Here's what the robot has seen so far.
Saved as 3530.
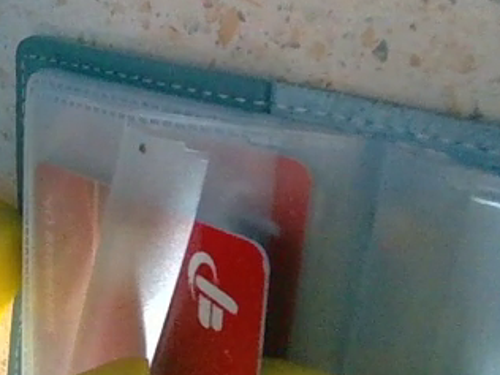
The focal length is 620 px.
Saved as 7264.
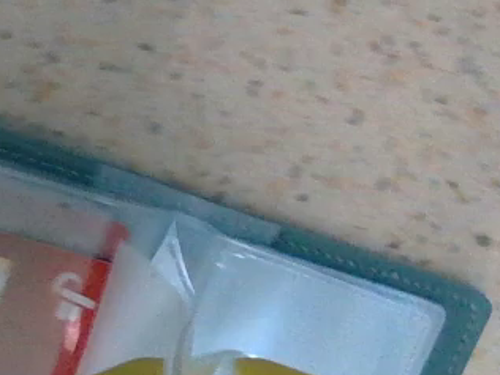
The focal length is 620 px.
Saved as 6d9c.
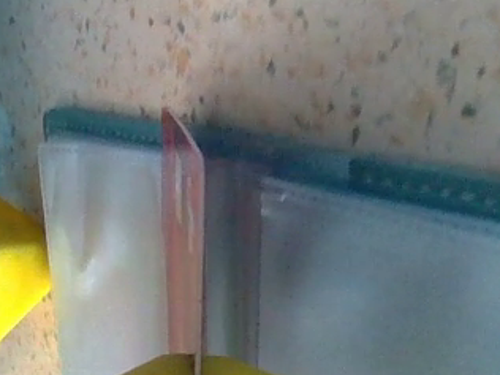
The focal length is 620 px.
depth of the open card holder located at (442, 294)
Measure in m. Depth: 0.098 meters.
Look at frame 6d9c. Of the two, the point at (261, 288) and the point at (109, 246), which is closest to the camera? The point at (261, 288) is in front.
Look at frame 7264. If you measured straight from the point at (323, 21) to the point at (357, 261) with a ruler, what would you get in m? ~0.056 meters
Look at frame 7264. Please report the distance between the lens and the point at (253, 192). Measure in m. It's about 0.140 meters away.
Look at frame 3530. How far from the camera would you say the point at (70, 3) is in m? I'd estimate 0.112 meters.
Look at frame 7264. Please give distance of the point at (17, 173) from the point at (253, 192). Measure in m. Just about 0.051 meters.
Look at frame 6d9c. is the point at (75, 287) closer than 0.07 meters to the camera No
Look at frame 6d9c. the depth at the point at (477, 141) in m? 0.090 meters, roughly.
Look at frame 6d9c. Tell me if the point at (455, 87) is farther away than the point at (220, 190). No
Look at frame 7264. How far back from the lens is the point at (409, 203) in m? It's roughly 0.149 meters from the lens.
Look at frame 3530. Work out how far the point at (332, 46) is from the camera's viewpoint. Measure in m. The depth is 0.087 meters.
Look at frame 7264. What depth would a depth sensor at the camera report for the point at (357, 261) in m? About 0.149 meters from the camera.
